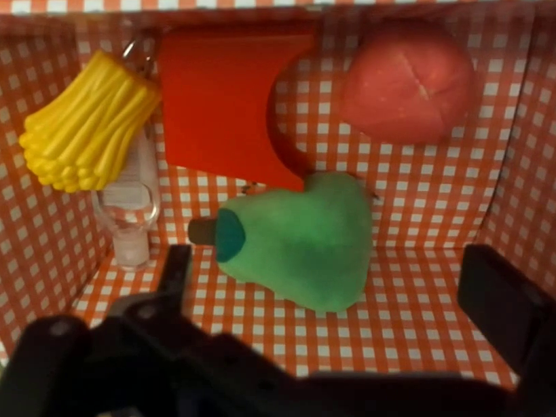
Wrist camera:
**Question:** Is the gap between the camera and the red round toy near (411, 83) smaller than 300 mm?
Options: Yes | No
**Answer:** Yes

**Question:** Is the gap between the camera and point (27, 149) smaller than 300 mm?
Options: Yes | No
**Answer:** Yes

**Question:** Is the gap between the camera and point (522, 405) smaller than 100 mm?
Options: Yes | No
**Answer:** Yes

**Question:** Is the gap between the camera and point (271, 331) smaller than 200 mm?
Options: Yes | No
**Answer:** No

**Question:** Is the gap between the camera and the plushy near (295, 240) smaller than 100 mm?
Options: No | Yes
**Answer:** No

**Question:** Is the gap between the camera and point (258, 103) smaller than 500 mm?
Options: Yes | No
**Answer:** Yes

